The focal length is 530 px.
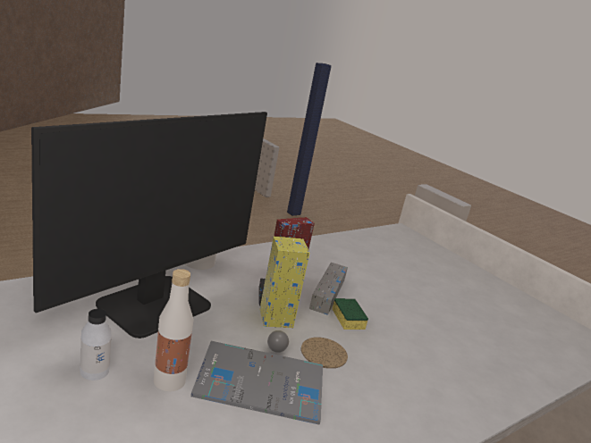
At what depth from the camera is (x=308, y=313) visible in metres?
1.291

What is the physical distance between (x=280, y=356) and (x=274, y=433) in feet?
0.666

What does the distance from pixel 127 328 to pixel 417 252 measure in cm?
101.4

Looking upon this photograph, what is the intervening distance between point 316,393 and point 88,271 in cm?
49.5

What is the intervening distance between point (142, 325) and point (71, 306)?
17.1 cm

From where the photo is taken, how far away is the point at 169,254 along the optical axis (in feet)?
3.802

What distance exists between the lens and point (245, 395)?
97.3 cm

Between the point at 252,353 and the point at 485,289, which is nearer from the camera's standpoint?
the point at 252,353

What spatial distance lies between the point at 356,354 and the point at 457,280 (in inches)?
22.65

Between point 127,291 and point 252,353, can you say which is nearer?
point 252,353

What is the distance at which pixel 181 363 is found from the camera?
3.086ft

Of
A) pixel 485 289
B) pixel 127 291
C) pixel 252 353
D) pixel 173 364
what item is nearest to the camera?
pixel 173 364

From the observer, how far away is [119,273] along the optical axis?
106.5 centimetres

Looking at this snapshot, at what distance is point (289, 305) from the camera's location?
1190 mm

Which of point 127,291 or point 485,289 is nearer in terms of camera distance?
point 127,291

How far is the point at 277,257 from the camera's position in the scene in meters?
1.133

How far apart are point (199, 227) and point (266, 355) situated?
329mm

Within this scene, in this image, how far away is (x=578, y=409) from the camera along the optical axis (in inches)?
60.52

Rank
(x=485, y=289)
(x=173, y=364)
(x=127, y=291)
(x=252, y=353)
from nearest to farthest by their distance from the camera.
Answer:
(x=173, y=364)
(x=252, y=353)
(x=127, y=291)
(x=485, y=289)

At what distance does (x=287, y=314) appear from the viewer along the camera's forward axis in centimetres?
120.0

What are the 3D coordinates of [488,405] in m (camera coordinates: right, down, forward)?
(0.392, 0.376, 1.099)

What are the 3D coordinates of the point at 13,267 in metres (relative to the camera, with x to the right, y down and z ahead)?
(-1.374, 0.225, 2.513)

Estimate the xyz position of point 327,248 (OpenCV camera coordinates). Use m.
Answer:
(0.099, 0.085, 1.654)
